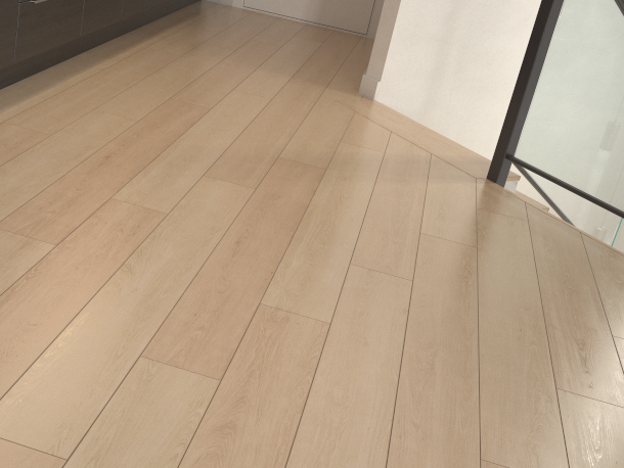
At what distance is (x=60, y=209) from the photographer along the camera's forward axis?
247cm

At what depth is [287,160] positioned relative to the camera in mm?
3263

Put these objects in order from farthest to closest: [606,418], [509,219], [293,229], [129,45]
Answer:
[129,45]
[509,219]
[293,229]
[606,418]

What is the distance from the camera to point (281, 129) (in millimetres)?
3601

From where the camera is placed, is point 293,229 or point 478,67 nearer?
point 293,229

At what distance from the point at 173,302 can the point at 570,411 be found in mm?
932

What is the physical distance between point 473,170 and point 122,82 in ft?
4.85

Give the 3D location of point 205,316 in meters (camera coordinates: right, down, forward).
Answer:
(-0.25, 0.19, 2.12)

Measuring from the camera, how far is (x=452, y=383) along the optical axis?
6.88 ft

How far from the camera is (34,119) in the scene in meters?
3.09

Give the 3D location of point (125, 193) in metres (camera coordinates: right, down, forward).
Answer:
(-0.56, -0.12, 2.67)

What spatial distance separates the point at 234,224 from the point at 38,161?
660mm

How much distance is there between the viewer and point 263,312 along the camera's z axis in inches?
86.6

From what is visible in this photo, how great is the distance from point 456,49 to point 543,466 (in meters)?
2.96

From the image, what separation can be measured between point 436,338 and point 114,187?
1.07 m

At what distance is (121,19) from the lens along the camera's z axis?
14.0 feet

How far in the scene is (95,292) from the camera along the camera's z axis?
210 centimetres

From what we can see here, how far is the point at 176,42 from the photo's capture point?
4605 mm

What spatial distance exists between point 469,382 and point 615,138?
4.57 feet

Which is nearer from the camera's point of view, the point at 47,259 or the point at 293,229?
the point at 47,259

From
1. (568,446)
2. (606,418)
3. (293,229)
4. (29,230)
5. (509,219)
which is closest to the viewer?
(568,446)

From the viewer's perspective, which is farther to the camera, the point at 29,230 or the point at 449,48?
the point at 449,48

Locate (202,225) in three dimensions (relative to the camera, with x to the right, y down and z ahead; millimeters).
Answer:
(-315, -25, 2585)
